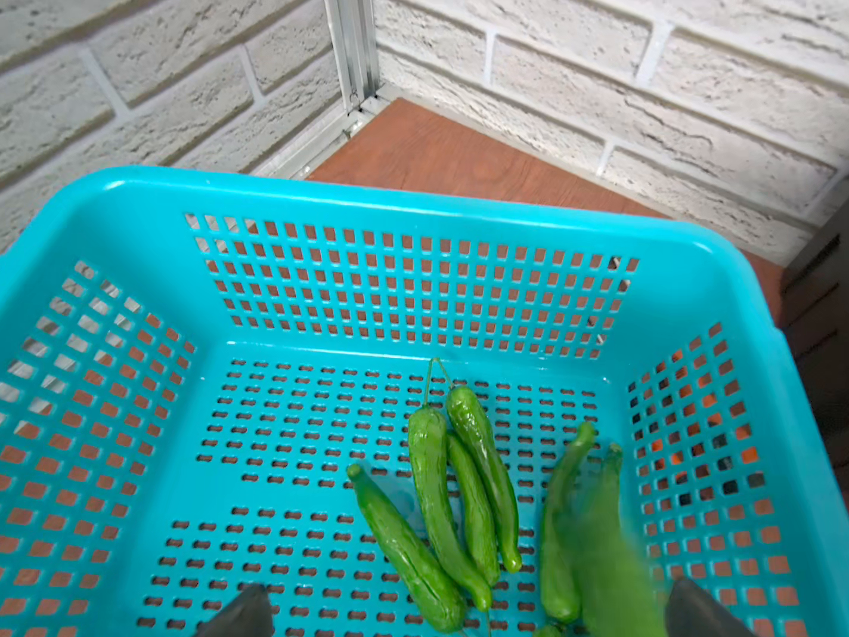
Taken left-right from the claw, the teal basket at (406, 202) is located 3.5 cm to the left.
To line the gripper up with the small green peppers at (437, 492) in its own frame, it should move 2.0 cm to the left and 7.1 cm down.
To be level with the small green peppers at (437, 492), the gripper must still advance 10.6 cm.
